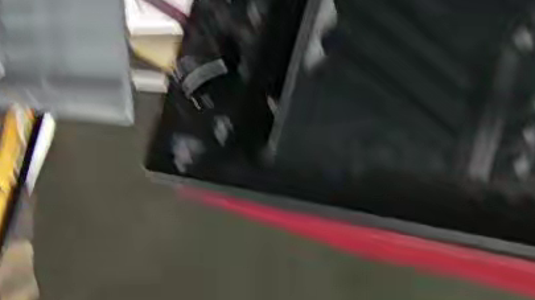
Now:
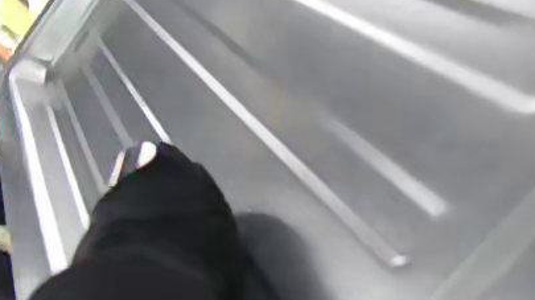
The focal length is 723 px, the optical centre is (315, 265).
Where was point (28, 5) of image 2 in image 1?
out of view
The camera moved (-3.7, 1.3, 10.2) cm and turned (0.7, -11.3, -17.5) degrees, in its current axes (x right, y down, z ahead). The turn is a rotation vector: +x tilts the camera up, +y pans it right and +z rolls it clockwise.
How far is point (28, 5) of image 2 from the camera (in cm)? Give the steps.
Match in image 1: out of view, so can't triangulate
Depth by eye ≈ 294.0 cm
